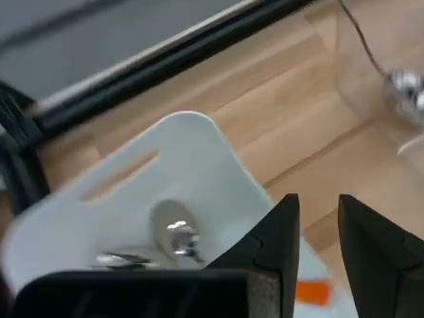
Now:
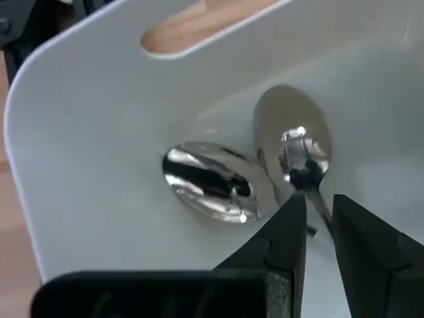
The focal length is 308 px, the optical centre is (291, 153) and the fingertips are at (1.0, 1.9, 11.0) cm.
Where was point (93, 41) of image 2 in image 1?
[59, 205]
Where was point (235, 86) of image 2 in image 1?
[136, 208]
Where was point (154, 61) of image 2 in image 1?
[88, 205]
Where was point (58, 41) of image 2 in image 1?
[40, 210]
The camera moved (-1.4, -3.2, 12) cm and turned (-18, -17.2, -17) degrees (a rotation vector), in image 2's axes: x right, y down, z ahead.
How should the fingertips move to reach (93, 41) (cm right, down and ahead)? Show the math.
In image 1: (59, 205)
Lens distortion: small
With the camera's turn undone = (59, 205) rotated by (18, 17.2, 17) degrees = (185, 59)
Parallax in x = 185 − 93 = 92 px
Pixels from centre = 185 − 291 = -106 px
Depth = (focal length × move right − pixels from centre × move ahead) / parallax = (308 × (-1.4) − (-106) × 12) / 92 = (-431.2 − (-1272)) / 92 = 840.8 / 92 = 9.1 cm
Right of the camera ≈ -6.0 cm
Down from the camera ≈ -3.4 cm
Offset = (right, down, depth) − fingertips = (-6.0, -3.4, 9.1) − (1.0, 1.9, 11.0) = (-7.0, -5.3, -1.9) cm
Would the fingertips close on that exact spot? no
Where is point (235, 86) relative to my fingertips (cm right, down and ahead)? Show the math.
In image 1: (136, 208)
Lens distortion: small, but the point shifts too little to triangulate reliably
Depth by eye ≈ 14.7 cm
Right of the camera = (x − centre x) × depth / focal length = (235 − 291) × 14.7 / 308 = -2.7 cm
Down from the camera = (y − centre y) × depth / focal length = (86 − 153) × 14.7 / 308 = -3.2 cm
Offset = (right, down, depth) − fingertips = (-2.7, -3.2, 14.7) − (1.0, 1.9, 11.0) = (-3.7, -5.1, 3.7) cm
Would the fingertips close on that exact spot? no
